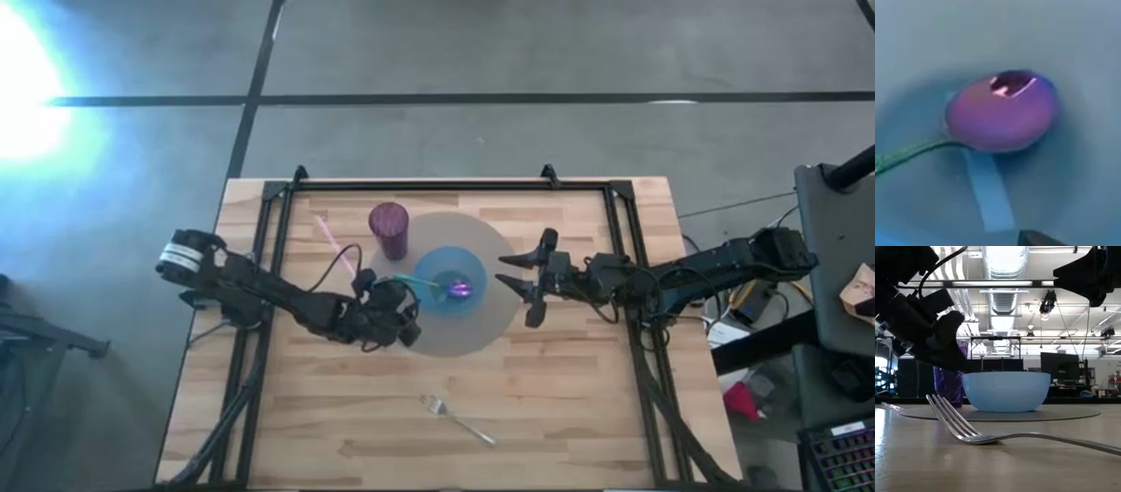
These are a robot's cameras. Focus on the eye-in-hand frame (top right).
Pixel [1073, 176] is at a depth of 0.203 meters.
Going straight from pixel [1073, 176] to pixel [901, 194] covers 0.068 meters.
Judging by eye, pixel [1098, 66] is 0.221 meters from the camera.
From pixel [1098, 66] to pixel [1115, 3] it is 0.025 meters.
The picture puts pixel [957, 82] at a depth of 0.227 meters.
In camera coordinates, pixel [1097, 126] has a depth of 0.215 meters.
The picture puts pixel [1075, 200] at a depth of 0.193 meters.
